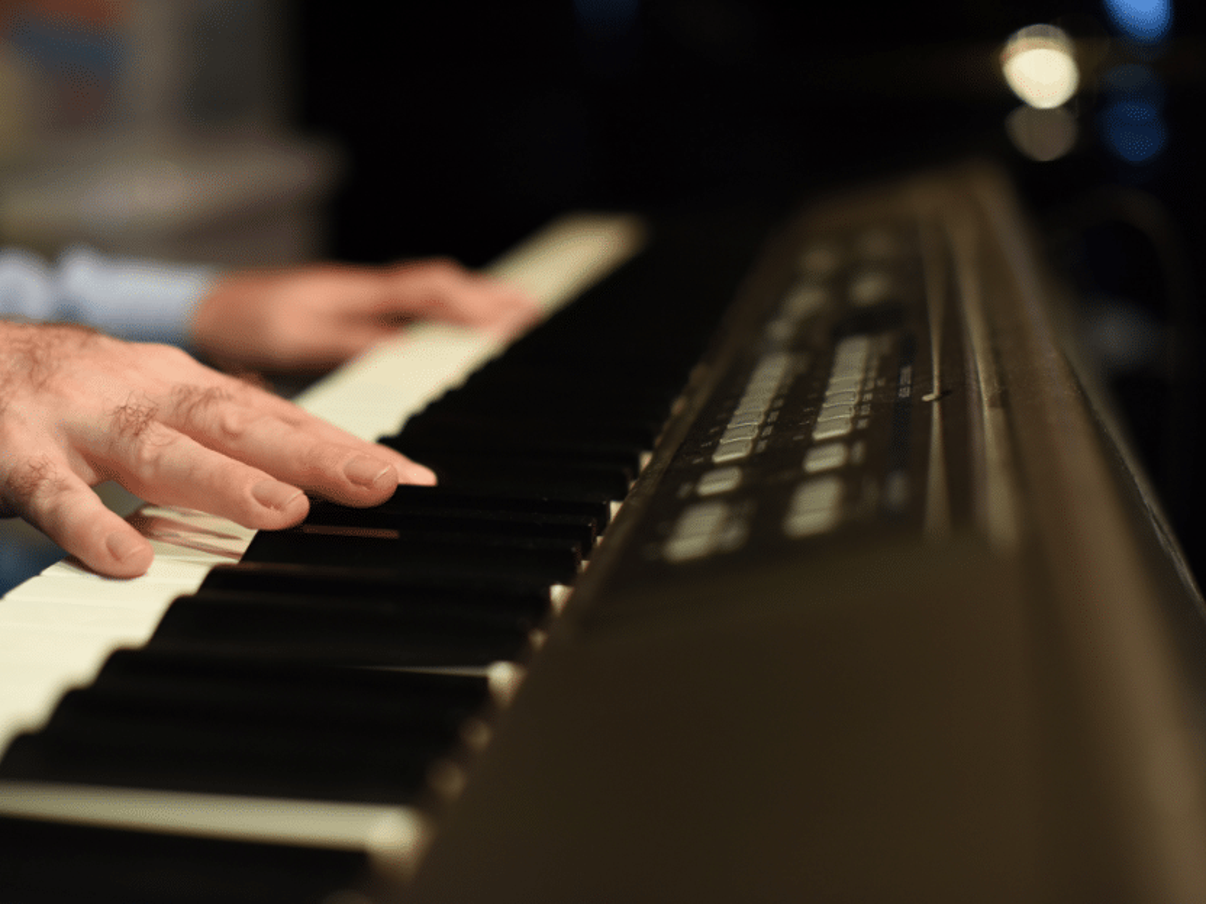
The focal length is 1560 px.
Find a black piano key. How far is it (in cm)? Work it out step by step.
Position in the image: (251, 732)
Opposite edges: (7, 749), (481, 701)
Size in the image = √((481 - 7)² + (749 - 701)²) = 476 px
Actual size ≈ 9.0 cm
Distance = focal length · actual size / size in the image = 1560 · 9.0 / 476 = 29.5 cm
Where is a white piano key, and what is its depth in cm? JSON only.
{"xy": [206, 816], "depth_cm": 28.3}
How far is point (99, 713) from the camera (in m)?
0.303
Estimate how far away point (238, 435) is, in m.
0.394
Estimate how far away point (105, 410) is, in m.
0.390
